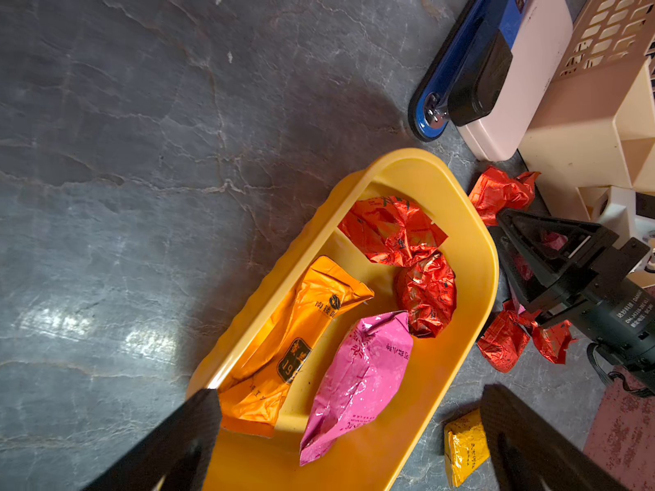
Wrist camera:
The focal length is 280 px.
side shift to align with the orange tea bag seen at (296, 336) ... Left 38 mm
the orange tea bag seen at (296, 336) approach depth from fingertips ... 80 mm
